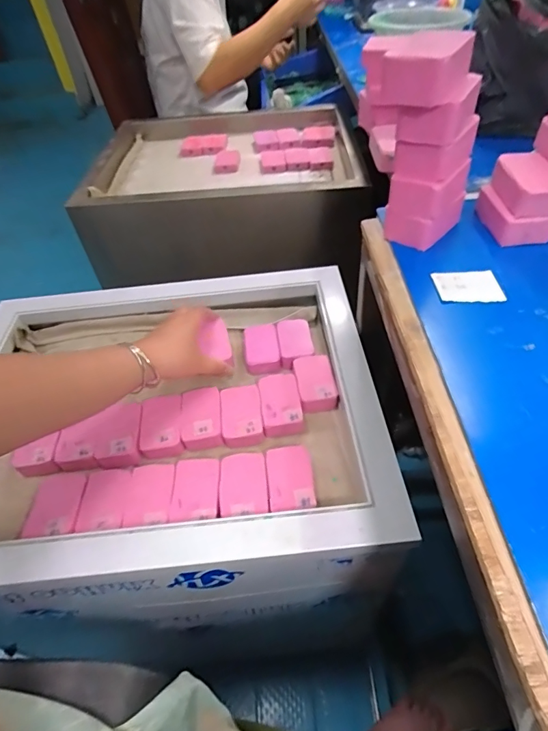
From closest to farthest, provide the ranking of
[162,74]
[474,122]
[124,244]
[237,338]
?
[474,122] < [237,338] < [124,244] < [162,74]

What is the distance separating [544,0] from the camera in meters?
0.429

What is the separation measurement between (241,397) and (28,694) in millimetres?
312

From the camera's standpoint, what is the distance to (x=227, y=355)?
52.7 centimetres

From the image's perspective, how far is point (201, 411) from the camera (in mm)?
490

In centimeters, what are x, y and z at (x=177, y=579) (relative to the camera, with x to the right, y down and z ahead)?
(-8.9, 20.0, 39.5)

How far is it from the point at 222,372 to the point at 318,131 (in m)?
0.649

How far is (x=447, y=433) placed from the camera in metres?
0.256

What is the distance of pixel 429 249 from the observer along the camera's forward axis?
38.4 centimetres

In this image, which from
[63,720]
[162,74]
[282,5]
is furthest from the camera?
[162,74]

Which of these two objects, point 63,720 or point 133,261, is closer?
point 63,720

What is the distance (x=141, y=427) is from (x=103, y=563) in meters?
0.153

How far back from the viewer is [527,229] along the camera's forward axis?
36.9 cm

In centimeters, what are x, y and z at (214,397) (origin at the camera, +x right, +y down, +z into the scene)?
(-7.0, 3.8, 50.1)

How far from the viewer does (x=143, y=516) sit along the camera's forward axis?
41.2 centimetres

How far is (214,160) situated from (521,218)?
0.669 meters

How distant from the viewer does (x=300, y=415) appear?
18.89 inches

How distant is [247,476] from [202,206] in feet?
1.553

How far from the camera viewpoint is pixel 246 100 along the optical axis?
1163 mm

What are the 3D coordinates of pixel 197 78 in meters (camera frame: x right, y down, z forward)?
(-0.172, -0.643, 0.948)

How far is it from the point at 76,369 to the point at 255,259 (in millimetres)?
468

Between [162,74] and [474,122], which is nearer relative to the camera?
[474,122]

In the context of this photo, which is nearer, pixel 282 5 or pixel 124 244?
pixel 124 244
